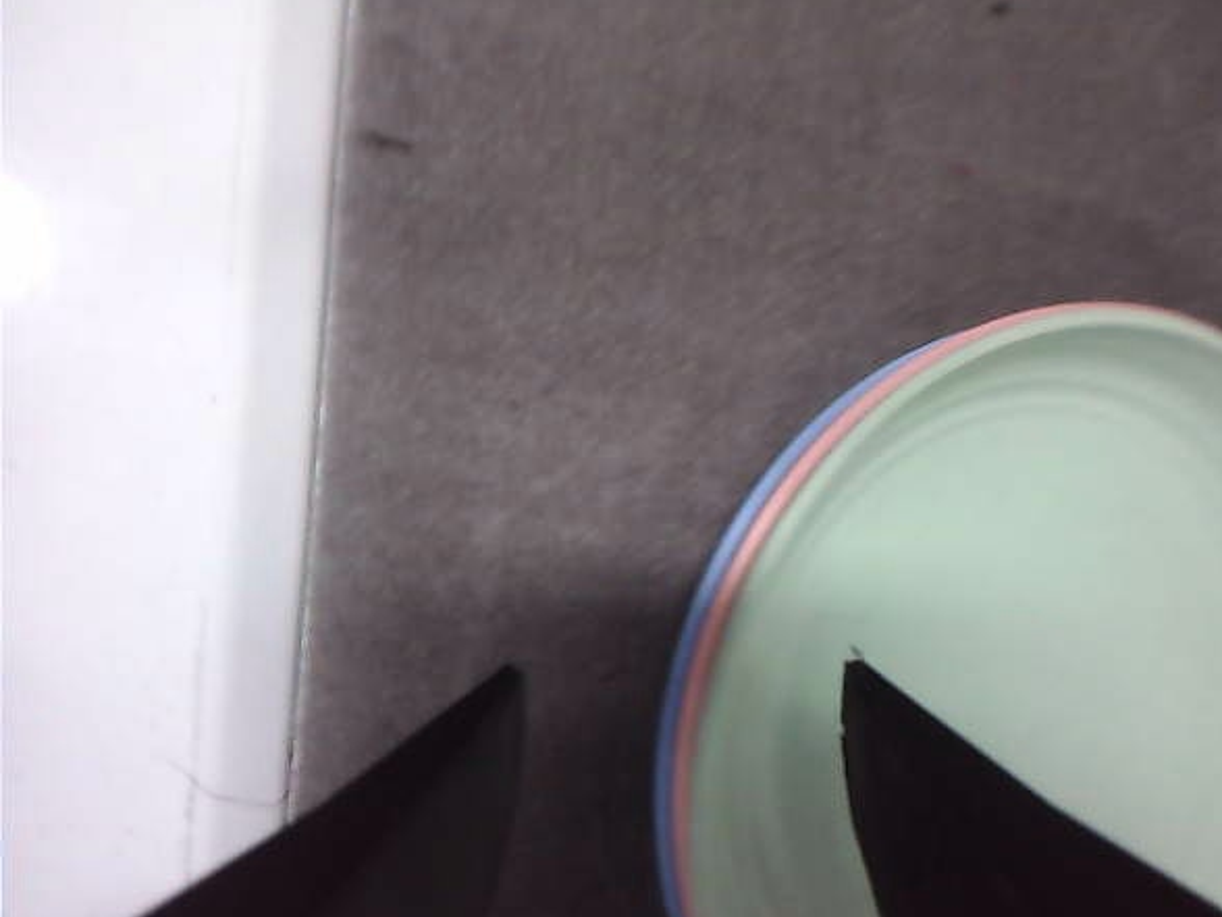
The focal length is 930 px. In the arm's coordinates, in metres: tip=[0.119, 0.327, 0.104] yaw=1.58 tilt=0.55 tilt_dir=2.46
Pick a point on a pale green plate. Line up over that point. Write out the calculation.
Pale green plate: pixel (1069, 537)
Going straight down, the gripper lands at: (530, 620)
Gap right in the image: about 0.132 m
Gap up in the image: about 0.020 m
Image right, in the arm's axes = (cos(yaw), sin(yaw)) = (cos(1.58), sin(1.58)) = (-0.009, 1.000)
Image up, in the arm's axes = (-sin(yaw), cos(yaw)) = (-1.000, -0.009)
Move = gap right * image right + gap up * image up = 0.132 * (-0.009, 1.000) + 0.020 * (-1.000, -0.009) = (-0.021, 0.132) m
New position = tip + move = (0.119, 0.327) + (-0.021, 0.132) = (0.098, 0.459) m
Distance to move = sqrt((-0.021)^2 + 0.132^2) = 0.134 m
Lined up before moving (within 0.02 m)? 0.134 >= 0.02, so no
